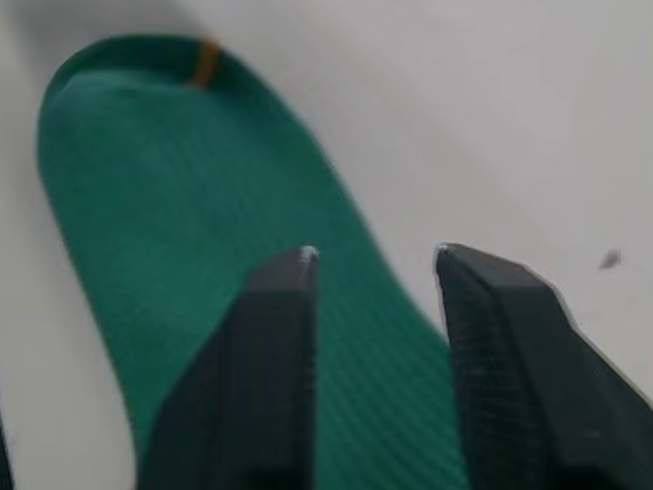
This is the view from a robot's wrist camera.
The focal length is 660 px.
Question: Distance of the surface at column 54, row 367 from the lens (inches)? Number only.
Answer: 6.9

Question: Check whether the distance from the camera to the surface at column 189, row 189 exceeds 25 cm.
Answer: No

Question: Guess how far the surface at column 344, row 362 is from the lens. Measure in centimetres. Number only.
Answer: 16.3

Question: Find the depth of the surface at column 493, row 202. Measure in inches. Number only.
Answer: 7.6

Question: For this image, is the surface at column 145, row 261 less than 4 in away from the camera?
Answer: No

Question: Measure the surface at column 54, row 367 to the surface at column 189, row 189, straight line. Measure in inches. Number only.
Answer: 2.4

